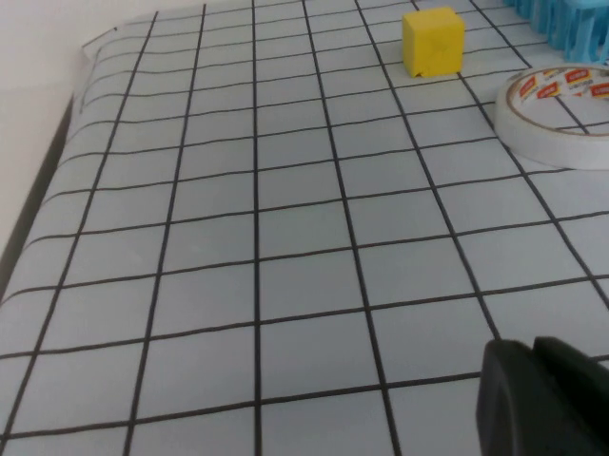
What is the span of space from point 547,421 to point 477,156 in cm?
31.0

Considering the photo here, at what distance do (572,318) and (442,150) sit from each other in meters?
0.153

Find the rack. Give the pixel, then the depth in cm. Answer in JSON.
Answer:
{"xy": [571, 23], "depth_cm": 43.4}

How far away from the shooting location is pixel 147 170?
0.404 meters

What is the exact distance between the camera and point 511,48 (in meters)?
0.484

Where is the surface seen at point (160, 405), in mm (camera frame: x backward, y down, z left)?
(-252, 74, 64)

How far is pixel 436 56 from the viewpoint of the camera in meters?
0.448

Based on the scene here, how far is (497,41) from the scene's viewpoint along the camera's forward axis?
49.9 centimetres

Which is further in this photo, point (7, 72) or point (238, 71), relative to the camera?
point (7, 72)

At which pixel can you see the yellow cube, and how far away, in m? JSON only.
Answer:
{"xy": [433, 40], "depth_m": 0.440}

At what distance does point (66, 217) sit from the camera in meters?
0.371

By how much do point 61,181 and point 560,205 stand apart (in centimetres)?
32.2

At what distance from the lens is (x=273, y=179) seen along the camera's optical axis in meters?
0.378

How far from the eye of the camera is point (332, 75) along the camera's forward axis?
487 mm

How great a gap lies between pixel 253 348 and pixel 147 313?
0.206ft

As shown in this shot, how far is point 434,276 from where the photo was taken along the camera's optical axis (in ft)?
0.965

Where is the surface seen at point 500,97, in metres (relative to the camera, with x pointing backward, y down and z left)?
(-0.385, -0.090, -0.128)

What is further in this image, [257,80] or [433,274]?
[257,80]

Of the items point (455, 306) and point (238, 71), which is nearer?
point (455, 306)
